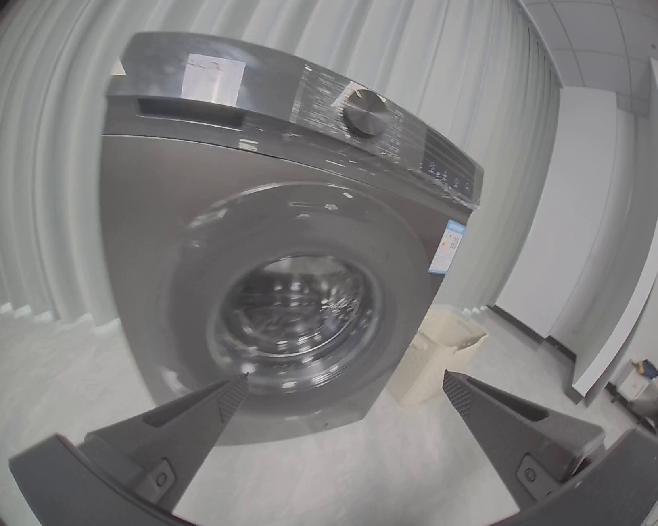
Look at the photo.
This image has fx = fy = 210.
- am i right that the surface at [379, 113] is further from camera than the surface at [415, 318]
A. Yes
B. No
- B
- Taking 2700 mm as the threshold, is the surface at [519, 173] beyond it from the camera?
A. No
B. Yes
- A
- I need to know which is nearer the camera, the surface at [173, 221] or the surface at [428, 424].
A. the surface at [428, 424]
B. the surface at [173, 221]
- B
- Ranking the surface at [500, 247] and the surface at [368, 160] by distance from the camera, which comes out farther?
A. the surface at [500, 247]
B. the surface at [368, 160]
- A
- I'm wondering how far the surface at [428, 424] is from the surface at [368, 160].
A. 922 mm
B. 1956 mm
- A
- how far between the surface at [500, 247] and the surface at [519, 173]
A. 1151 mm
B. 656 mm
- B
